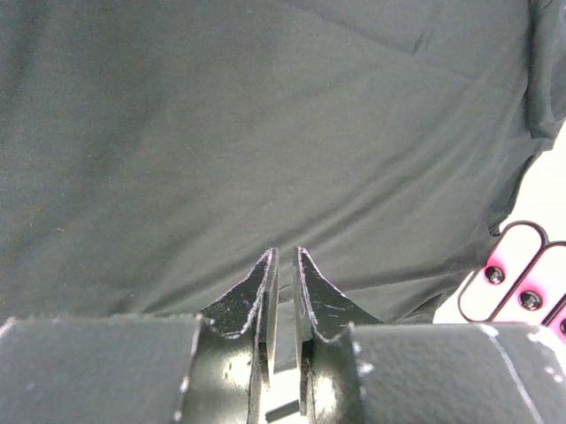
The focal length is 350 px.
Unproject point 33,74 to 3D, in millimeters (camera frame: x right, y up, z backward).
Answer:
(-121, 66, -162)

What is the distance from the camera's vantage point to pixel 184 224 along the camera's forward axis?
0.247m

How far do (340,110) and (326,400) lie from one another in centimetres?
23.5

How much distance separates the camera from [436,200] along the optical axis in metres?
0.406

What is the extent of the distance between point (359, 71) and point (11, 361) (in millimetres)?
267

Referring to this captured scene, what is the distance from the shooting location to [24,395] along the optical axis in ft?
0.098

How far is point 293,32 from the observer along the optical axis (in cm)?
21.6

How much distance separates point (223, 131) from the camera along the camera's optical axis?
0.742 feet

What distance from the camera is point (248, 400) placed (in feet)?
0.247

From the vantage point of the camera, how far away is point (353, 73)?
0.255 meters

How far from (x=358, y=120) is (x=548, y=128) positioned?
1.069 feet

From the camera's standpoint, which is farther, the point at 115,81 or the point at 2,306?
the point at 2,306

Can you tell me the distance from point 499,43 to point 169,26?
0.995 feet

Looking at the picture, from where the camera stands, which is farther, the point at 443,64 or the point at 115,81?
the point at 443,64

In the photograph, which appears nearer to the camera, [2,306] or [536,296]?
[2,306]

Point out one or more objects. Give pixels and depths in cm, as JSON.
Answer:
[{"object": "black t-shirt", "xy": [265, 132], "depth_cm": 24.3}]

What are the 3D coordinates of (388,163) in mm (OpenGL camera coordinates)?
(95, 47, -328)

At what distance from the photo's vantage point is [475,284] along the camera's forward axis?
0.580 metres
